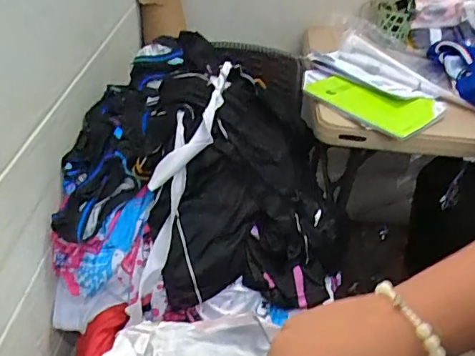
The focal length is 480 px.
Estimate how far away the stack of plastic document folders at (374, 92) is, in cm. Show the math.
Edge pixels: (307, 55), (434, 122)
Physical size: about 32.4 cm
Size in the image = sqrt((434 - 307)^2 + (122 - 55)^2) = 144 px
Depth = focal length * physical size / size in the image = 480 * 32.4 / 144 = 108.0 cm
